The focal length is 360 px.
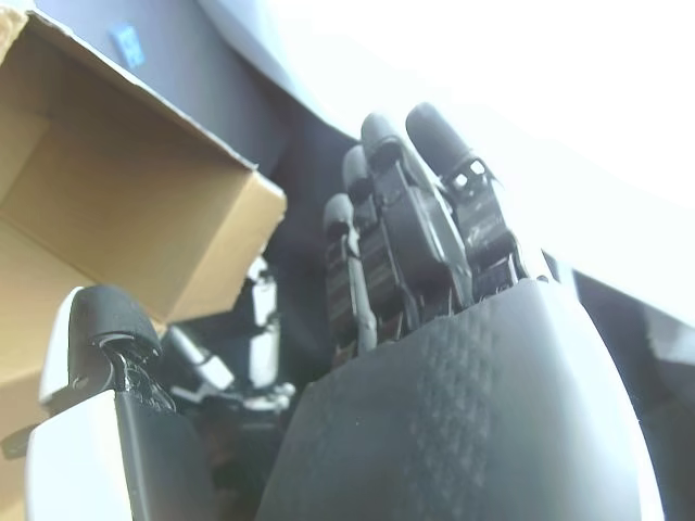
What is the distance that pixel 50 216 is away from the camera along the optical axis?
286 millimetres

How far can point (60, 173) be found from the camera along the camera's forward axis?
0.290 meters

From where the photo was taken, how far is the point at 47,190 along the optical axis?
0.943 feet

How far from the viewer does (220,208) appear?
0.969ft

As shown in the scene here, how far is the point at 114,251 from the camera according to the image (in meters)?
0.288

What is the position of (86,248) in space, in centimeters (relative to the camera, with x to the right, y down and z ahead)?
(-23.1, -2.4, 28.7)

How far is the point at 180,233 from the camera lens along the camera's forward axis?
0.293m

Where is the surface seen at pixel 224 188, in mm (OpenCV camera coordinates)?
(-122, -74, 297)

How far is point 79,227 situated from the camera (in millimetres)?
288

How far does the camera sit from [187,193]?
0.295 meters

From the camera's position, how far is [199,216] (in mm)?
294
